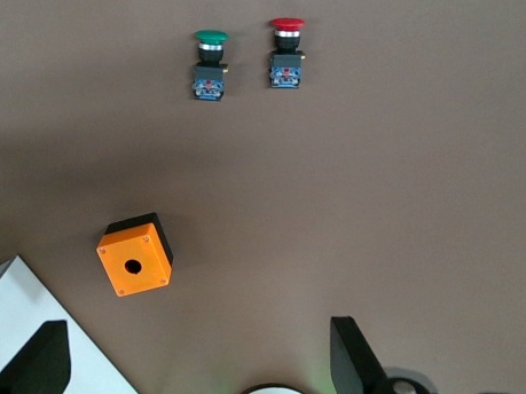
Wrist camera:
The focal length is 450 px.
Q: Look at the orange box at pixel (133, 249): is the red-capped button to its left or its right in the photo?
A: Right
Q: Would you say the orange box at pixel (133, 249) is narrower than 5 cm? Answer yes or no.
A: No
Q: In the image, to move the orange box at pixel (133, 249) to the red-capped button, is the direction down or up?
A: Up
